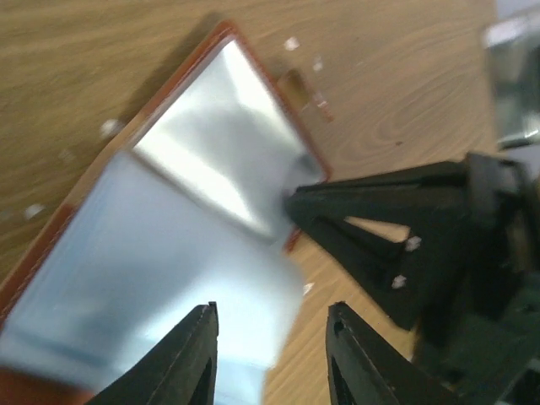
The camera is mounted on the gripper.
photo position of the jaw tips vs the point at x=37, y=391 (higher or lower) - Higher
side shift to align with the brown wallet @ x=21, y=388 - 7.7 cm left
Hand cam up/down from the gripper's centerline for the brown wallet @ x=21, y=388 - Down
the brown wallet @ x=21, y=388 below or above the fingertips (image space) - Below
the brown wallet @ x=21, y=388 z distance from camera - 10.2 cm
